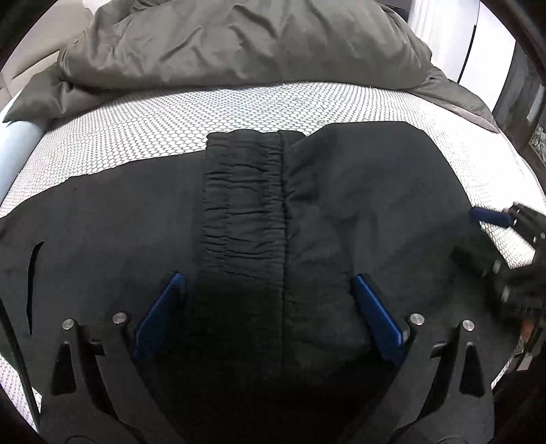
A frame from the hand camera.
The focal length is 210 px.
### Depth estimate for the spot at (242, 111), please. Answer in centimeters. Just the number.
28.9

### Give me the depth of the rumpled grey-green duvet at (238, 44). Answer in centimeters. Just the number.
29.4

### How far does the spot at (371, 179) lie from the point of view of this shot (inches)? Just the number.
5.7

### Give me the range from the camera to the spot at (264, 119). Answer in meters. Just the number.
0.276

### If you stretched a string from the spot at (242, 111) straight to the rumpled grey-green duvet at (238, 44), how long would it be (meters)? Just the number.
0.165

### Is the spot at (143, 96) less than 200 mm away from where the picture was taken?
no

